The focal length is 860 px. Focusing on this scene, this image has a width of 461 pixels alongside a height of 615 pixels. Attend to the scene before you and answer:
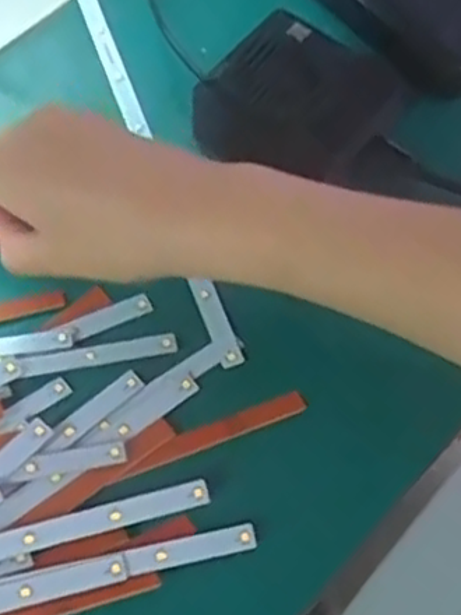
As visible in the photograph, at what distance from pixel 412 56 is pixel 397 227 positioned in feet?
0.543

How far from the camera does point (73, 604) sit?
317mm

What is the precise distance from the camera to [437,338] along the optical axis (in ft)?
1.072

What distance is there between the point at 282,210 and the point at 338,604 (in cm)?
30.6

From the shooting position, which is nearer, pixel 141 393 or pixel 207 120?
pixel 141 393

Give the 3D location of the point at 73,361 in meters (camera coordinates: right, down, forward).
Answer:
(-0.068, 0.023, 0.371)

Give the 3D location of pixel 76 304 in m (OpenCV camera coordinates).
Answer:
(-0.069, -0.001, 0.389)

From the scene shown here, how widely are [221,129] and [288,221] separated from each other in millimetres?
114

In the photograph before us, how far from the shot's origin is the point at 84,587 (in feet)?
1.048

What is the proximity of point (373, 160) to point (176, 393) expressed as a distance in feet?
0.481

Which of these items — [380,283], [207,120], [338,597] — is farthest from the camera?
[338,597]

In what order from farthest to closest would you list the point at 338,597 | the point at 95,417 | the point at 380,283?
1. the point at 338,597
2. the point at 95,417
3. the point at 380,283

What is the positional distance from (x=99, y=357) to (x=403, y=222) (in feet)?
0.468

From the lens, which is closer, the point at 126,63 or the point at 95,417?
the point at 95,417

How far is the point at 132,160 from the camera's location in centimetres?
31.8

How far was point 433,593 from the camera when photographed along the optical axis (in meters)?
0.478

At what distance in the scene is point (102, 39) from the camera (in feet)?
1.487

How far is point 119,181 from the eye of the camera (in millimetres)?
320

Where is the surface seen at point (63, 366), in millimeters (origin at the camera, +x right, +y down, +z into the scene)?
(-72, 26, 370)

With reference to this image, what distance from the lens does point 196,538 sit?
0.333 metres

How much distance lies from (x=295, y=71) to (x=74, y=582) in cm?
24.5

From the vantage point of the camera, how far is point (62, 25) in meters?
0.456

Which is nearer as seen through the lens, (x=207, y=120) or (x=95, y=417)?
(x=95, y=417)
